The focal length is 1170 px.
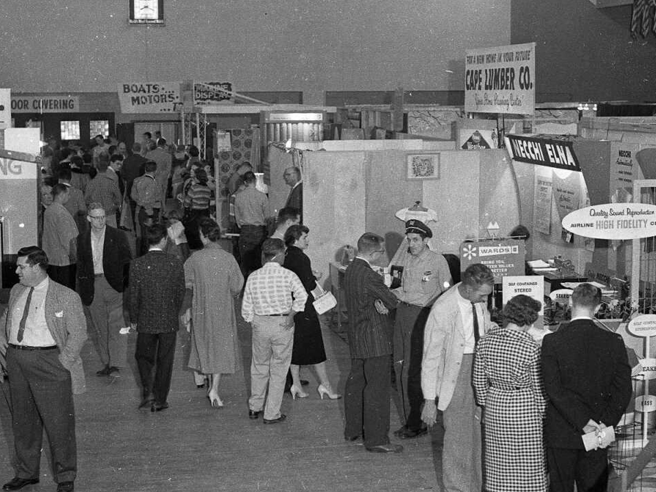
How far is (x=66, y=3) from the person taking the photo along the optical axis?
1039 inches

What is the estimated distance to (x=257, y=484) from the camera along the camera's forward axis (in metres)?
7.30

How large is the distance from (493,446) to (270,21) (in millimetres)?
22109

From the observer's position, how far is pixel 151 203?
16.9 metres

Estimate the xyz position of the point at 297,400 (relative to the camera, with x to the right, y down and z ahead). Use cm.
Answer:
(-25, 124, 937)

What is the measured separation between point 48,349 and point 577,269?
5927mm

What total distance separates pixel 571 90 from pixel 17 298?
77.0 feet

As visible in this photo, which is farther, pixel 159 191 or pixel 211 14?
pixel 211 14

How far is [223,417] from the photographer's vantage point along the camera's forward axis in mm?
8873

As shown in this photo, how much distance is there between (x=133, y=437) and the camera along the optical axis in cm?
831

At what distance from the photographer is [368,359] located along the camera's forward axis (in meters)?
7.75

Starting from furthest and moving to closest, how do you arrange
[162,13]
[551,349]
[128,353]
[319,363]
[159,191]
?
1. [162,13]
2. [159,191]
3. [128,353]
4. [319,363]
5. [551,349]

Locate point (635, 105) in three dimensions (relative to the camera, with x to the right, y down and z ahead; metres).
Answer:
(4.50, -2.06, 17.39)

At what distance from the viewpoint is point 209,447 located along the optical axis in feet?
26.5

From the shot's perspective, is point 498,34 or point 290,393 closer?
point 290,393

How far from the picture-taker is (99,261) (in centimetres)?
992

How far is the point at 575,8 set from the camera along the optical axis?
28.5 meters

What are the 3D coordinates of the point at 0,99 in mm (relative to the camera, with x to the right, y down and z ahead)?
(-3237, -1447, 11520)

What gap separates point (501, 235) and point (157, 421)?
490 cm

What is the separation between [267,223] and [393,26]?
1422 cm

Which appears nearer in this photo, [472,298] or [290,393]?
[472,298]

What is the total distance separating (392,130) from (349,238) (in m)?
6.59

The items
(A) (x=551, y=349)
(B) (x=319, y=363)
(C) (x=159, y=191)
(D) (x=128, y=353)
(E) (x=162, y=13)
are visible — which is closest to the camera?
(A) (x=551, y=349)
